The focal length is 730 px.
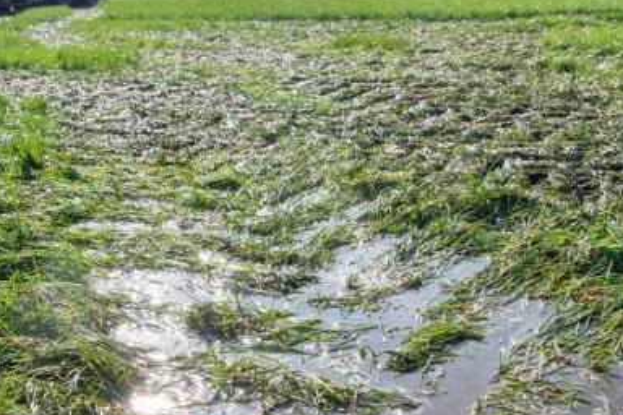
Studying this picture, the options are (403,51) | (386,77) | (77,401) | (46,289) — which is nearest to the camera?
(77,401)

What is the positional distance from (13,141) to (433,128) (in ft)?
12.1

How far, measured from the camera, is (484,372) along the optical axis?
2.86 metres

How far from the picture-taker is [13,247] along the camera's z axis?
428 cm

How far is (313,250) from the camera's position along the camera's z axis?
4289mm

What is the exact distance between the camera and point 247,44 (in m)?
15.6

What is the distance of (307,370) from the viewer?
299cm

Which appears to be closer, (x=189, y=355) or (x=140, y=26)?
(x=189, y=355)

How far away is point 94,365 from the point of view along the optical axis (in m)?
2.96

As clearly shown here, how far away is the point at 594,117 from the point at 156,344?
5112 millimetres

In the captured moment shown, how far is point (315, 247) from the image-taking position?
14.2 ft

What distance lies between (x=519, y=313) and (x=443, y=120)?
13.0ft

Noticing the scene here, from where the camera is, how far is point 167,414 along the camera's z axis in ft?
8.92

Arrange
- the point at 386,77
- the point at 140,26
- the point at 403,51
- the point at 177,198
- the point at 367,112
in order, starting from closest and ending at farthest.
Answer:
1. the point at 177,198
2. the point at 367,112
3. the point at 386,77
4. the point at 403,51
5. the point at 140,26

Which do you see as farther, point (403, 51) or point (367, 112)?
point (403, 51)

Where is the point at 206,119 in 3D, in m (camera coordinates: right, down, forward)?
(-1.09, -0.92, 8.07)

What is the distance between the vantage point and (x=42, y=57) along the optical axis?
42.6 ft

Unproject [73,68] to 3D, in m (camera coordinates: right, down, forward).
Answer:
(-3.74, -2.17, 12.38)

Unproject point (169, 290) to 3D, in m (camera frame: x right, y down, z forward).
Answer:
(-0.72, 0.43, 3.82)

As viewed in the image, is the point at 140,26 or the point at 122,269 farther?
the point at 140,26

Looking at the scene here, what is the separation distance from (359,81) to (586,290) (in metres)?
6.69

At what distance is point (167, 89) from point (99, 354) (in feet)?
24.3

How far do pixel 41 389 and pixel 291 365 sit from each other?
948 mm
